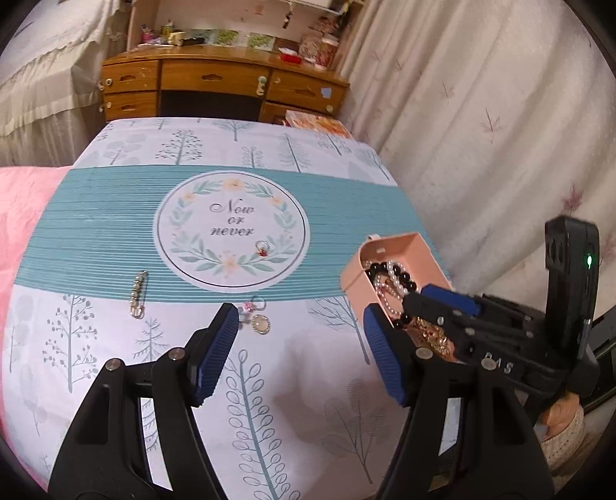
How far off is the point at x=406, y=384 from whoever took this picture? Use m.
~0.064 metres
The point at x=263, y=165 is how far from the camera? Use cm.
~39.0 centimetres
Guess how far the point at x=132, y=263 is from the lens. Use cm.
~21.5 centimetres
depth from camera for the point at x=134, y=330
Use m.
~0.175 metres
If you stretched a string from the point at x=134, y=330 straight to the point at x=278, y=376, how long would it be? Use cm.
~14.9 centimetres
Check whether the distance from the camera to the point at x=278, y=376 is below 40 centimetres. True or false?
true
